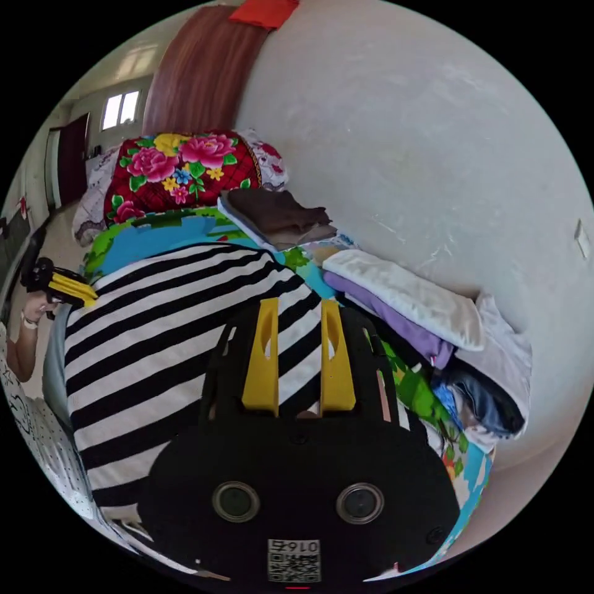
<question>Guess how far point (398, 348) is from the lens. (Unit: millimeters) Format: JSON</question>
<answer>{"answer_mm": 405}</answer>
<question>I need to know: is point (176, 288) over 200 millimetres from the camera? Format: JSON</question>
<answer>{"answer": true}</answer>
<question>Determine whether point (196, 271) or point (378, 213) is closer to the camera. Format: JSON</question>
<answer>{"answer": "point (196, 271)"}</answer>
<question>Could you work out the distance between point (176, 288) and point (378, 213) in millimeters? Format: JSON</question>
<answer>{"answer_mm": 806}</answer>
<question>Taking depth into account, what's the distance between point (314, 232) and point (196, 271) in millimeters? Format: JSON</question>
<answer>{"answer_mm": 459}</answer>
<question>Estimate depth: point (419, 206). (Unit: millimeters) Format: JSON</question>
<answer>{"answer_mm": 530}</answer>
